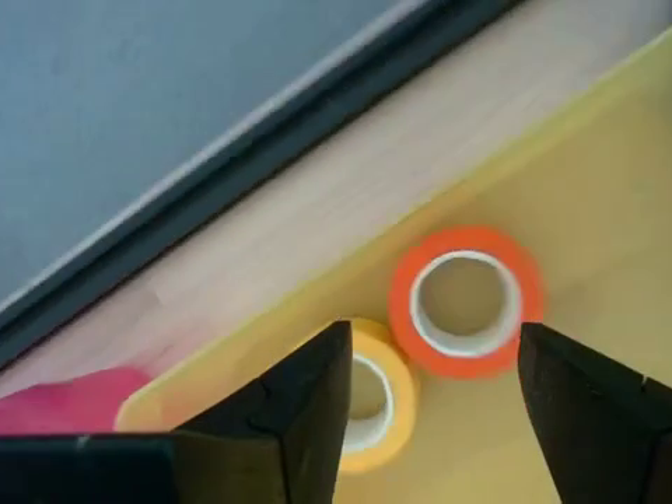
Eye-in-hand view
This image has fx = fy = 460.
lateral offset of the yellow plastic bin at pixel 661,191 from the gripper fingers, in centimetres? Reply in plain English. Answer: The lateral move that lines the hand up with the yellow plastic bin at pixel 661,191 is 9.9 cm to the right.
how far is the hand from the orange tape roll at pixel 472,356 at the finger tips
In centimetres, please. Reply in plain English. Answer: The gap from the gripper tips to the orange tape roll at pixel 472,356 is around 7.2 cm.
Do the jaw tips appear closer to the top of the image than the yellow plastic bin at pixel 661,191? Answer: No.
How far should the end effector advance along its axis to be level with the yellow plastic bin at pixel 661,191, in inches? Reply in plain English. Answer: For the fingertips to be even with the yellow plastic bin at pixel 661,191, the arm must advance 3.3 in.
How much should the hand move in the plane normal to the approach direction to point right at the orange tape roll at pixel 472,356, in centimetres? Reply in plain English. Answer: To center the orange tape roll at pixel 472,356 on the tool axis, the gripper moves 2.2 cm to the right and 4.1 cm down.
